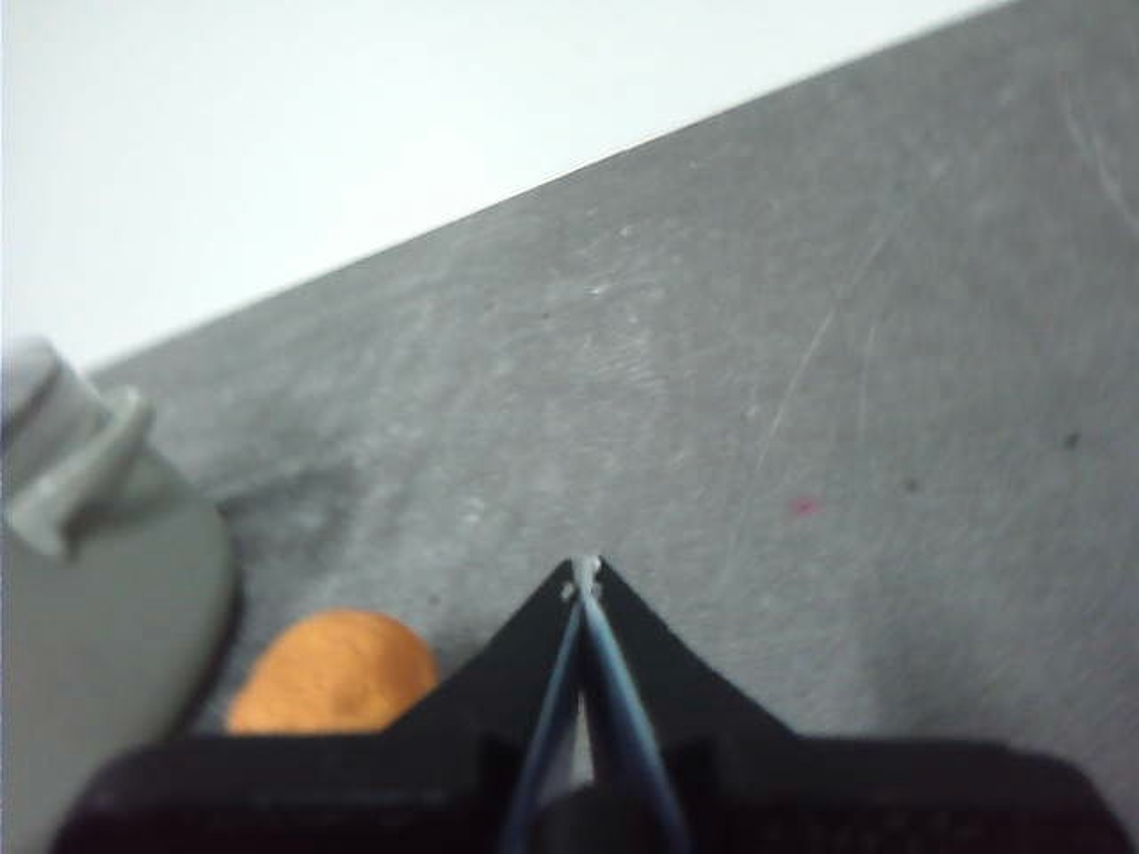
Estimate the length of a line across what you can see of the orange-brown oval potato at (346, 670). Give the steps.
True size ~ 5.7 cm
Edges: (251, 674), (435, 668)
Size in pixels = sqrt((435 - 251)**2 + (674 - 668)**2) = 184 px
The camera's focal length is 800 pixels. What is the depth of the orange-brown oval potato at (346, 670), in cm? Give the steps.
Distance from the camera = focal length * true size / size in pixels = 800 * 5.7 / 184 = 24.8 cm
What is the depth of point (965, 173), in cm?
44.0
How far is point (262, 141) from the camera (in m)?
0.76
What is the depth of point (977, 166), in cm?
44.0
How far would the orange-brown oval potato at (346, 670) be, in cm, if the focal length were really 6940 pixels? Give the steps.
Distance from the camera = focal length * true size / size in pixels = 6940 * 5.7 / 184 = 215.0 cm
